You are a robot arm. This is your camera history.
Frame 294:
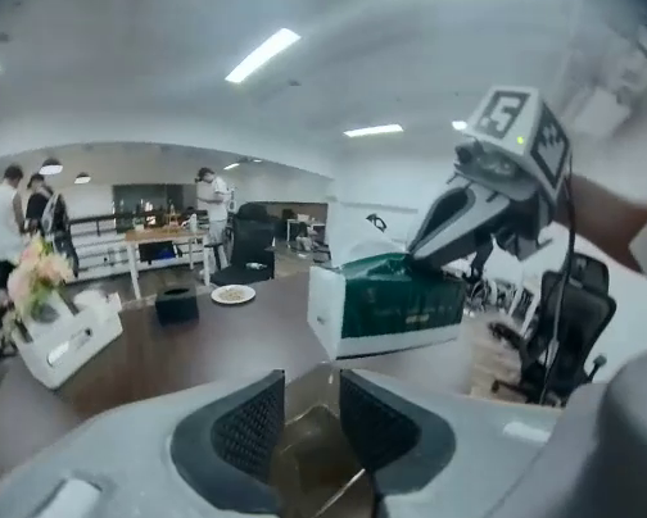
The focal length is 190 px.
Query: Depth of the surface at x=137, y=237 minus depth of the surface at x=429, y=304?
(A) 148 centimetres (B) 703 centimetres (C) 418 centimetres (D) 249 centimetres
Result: A
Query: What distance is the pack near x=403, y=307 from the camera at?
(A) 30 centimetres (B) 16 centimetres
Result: B
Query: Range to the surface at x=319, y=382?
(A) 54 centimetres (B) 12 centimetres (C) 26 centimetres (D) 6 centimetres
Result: C
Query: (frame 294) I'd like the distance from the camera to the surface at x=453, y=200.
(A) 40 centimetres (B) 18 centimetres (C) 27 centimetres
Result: B
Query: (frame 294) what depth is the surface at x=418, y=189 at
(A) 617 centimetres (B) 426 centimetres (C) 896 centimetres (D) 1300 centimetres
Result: B
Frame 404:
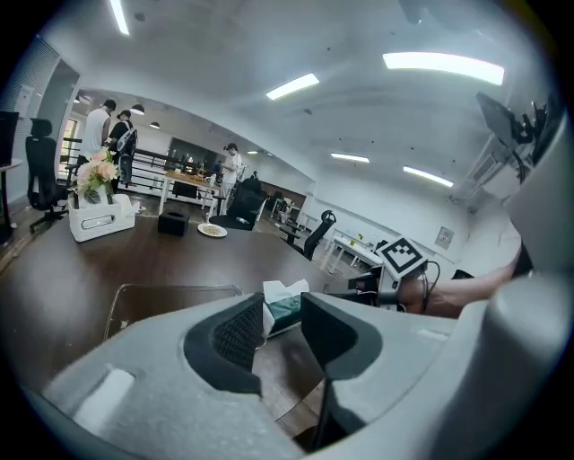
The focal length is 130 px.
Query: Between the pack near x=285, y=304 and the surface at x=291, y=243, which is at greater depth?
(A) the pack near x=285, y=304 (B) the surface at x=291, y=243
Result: B
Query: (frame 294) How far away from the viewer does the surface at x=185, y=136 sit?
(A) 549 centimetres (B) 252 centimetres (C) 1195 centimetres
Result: B
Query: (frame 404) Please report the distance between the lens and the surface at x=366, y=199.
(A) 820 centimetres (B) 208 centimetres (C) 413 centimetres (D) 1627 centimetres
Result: C
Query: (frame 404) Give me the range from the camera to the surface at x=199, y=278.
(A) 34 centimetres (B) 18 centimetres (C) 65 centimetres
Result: A
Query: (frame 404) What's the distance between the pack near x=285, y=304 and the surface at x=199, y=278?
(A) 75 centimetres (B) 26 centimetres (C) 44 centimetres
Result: B
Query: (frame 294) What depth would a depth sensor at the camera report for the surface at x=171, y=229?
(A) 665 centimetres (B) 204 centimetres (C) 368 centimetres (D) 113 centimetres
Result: B
